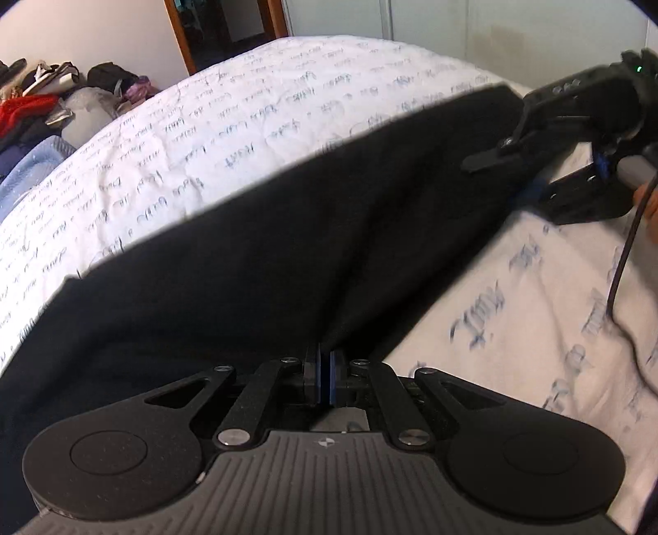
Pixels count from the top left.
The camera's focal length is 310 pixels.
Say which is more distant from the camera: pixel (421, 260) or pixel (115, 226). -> Pixel (115, 226)
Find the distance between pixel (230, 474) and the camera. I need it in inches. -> 1.9in
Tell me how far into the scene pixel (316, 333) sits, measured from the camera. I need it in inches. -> 6.5in
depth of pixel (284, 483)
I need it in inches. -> 1.9in
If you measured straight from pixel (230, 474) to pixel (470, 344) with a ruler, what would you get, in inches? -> 5.4in
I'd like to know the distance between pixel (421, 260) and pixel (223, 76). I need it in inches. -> 21.3in
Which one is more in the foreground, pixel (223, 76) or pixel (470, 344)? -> Pixel (470, 344)
